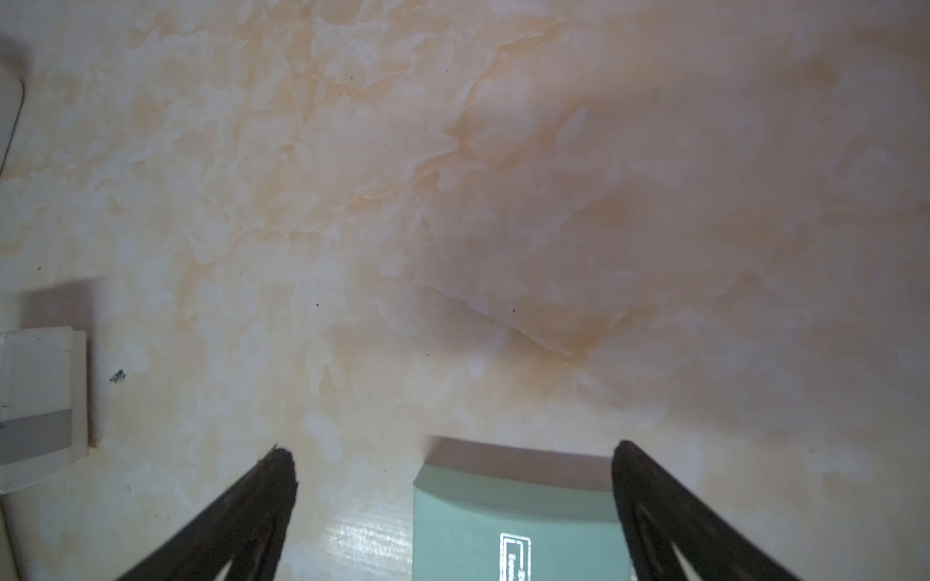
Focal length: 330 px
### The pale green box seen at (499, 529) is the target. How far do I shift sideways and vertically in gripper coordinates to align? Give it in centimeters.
Right: 1.6 cm and down: 4.1 cm

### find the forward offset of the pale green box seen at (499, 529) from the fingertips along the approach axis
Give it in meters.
0.006 m

